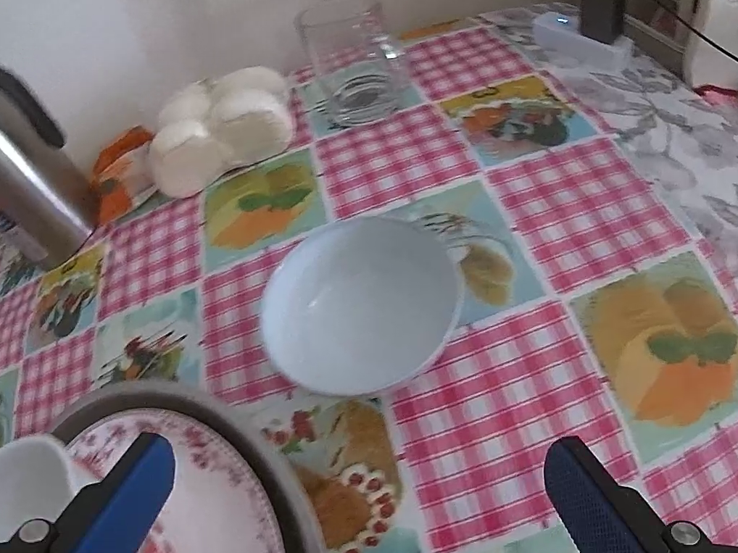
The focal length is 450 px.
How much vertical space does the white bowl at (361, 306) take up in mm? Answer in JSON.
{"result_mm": 48}

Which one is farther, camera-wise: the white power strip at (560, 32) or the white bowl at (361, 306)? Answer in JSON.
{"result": "white power strip"}

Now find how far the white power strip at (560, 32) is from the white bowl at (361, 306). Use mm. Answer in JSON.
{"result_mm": 391}

